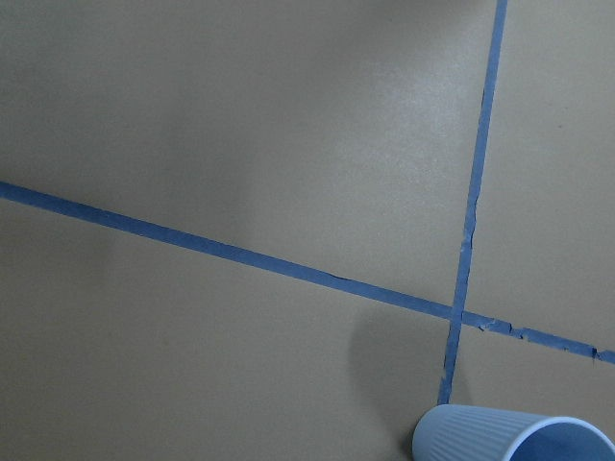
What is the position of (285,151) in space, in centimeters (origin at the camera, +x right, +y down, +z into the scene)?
(-1.6, -6.0, 32.5)

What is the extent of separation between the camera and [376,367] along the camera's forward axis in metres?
0.314

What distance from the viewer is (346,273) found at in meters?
0.320

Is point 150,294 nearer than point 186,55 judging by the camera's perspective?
Yes

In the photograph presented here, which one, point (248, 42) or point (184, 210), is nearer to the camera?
point (184, 210)

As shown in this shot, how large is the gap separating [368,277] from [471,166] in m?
0.128

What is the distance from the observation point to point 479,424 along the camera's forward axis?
0.256 m

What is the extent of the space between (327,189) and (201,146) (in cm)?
9.4

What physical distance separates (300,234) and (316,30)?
16.3cm

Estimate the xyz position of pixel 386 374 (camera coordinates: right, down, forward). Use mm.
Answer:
(56, 99, 315)

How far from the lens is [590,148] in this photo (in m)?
0.394

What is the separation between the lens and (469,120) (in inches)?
14.50

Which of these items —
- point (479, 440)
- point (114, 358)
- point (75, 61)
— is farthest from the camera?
point (75, 61)

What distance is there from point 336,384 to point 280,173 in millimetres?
153

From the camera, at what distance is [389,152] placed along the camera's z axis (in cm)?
34.5

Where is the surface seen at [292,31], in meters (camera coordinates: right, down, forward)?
(-0.012, -0.155, 0.343)

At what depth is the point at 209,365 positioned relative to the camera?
0.288 metres

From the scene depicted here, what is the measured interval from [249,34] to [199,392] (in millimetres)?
256

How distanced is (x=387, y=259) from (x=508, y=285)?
103 mm

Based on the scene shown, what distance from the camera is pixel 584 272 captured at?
1.215 ft

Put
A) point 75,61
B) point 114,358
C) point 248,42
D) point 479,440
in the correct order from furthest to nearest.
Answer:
point 248,42
point 75,61
point 114,358
point 479,440

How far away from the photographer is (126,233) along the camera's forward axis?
0.289 metres

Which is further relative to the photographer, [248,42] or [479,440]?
[248,42]
